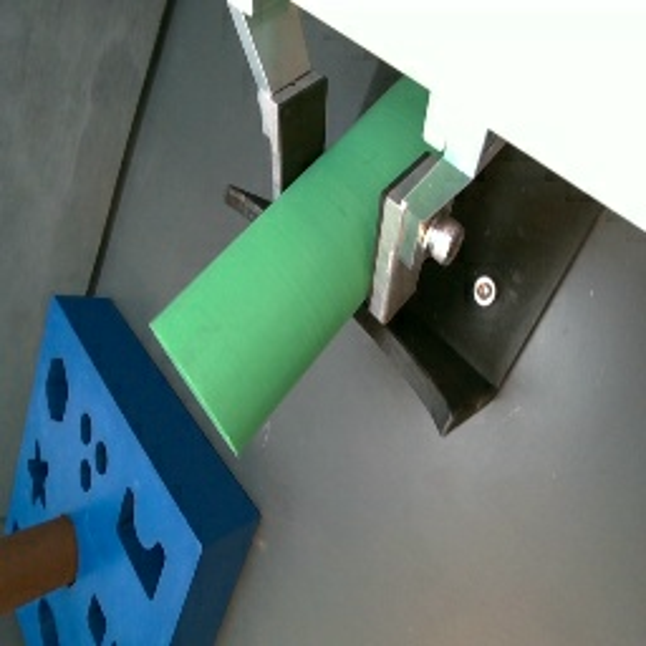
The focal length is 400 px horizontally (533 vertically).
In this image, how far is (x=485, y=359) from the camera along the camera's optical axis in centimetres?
17.8

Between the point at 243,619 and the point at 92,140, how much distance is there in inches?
12.54

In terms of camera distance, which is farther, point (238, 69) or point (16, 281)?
point (16, 281)

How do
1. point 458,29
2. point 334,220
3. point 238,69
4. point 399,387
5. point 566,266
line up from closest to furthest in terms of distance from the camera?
point 458,29 → point 334,220 → point 566,266 → point 399,387 → point 238,69

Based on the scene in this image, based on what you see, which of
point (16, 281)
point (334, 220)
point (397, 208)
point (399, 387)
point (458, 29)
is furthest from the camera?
point (16, 281)

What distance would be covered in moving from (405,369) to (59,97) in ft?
1.136

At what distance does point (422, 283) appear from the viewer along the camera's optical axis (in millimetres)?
194

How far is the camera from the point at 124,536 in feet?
0.894

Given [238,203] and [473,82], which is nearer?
[473,82]

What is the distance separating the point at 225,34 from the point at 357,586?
0.292 m

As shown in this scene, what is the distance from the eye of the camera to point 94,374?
291mm

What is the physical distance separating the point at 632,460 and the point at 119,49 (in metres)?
0.393

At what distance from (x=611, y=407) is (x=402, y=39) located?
0.145 metres

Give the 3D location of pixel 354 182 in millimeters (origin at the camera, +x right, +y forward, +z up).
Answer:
(14, 140, 38)

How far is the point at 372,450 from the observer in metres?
0.217

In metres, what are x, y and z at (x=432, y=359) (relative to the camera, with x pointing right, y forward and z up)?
(0.045, 0.152, -0.010)

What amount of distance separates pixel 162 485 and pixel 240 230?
0.442 feet

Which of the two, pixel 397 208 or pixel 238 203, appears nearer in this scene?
pixel 397 208

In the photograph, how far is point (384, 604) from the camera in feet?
0.693

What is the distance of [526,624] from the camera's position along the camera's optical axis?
173 mm

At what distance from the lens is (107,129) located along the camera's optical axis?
0.341 metres

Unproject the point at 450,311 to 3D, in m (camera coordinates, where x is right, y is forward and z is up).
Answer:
(0.064, 0.187, 0.005)

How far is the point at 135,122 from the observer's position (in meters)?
0.353
